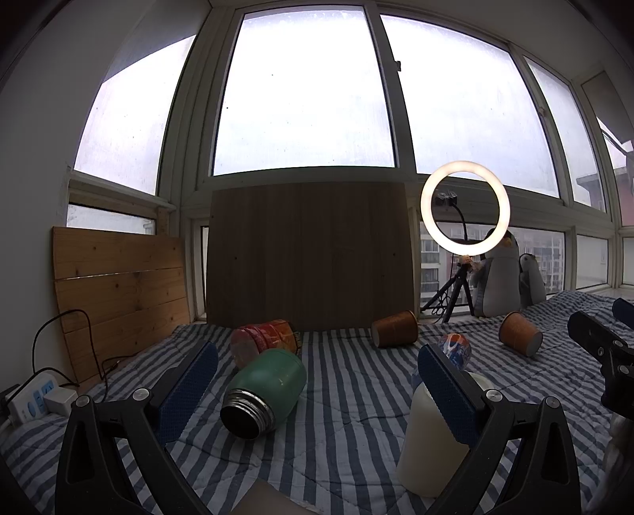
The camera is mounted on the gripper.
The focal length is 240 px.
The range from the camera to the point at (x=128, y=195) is 44.0 centimeters.
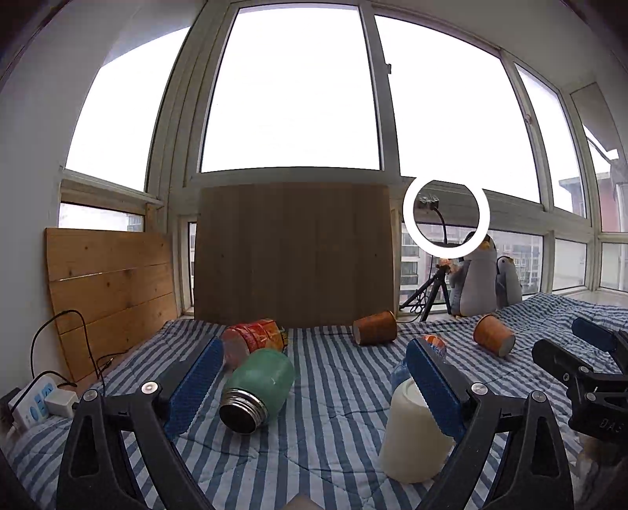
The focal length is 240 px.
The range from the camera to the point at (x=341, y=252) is 64.3 centimeters.
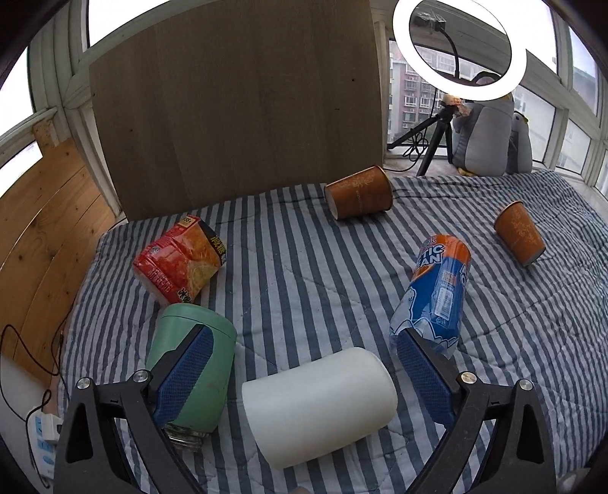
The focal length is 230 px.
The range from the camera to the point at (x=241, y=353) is 21.7 centimeters.
